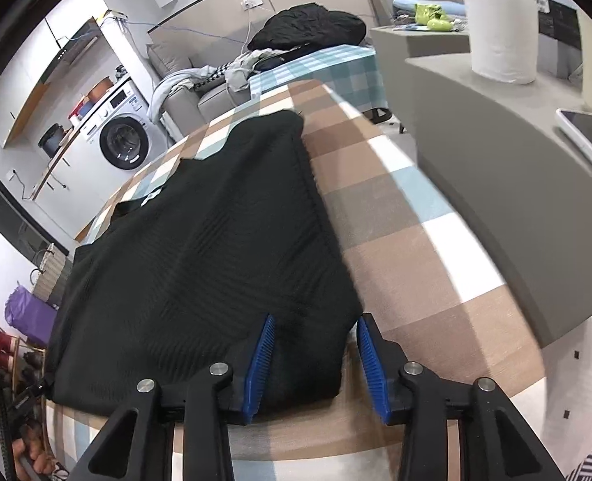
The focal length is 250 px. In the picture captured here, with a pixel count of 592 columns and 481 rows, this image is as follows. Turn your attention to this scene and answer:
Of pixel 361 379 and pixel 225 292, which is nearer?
pixel 361 379

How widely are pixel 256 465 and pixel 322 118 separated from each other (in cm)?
39.2

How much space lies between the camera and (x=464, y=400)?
53mm

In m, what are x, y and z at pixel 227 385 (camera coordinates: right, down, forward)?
(-0.023, 0.047, 0.071)

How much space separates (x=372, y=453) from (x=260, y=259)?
0.143 meters

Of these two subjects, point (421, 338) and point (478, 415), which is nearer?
point (478, 415)

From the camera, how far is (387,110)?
109.8cm

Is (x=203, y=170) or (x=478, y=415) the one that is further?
(x=203, y=170)

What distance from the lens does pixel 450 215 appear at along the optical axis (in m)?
0.164

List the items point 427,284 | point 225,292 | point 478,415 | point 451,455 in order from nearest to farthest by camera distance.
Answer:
point 478,415, point 451,455, point 427,284, point 225,292

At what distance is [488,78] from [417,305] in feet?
0.936

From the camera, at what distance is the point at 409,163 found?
8.43 inches

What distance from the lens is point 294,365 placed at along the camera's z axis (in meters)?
0.121

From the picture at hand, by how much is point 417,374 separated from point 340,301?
0.244 ft

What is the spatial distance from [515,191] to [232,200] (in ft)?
0.916

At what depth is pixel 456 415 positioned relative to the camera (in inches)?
2.08

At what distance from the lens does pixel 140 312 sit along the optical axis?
7.85 inches

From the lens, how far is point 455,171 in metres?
0.291

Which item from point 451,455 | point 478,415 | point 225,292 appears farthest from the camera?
point 225,292

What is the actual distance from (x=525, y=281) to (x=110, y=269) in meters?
0.514

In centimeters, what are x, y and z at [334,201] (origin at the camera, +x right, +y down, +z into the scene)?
(3.3, -3.4, 21.7)

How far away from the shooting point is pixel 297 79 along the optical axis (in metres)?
0.943

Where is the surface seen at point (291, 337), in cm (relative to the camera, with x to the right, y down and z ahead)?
(-0.3, 5.2, 13.0)
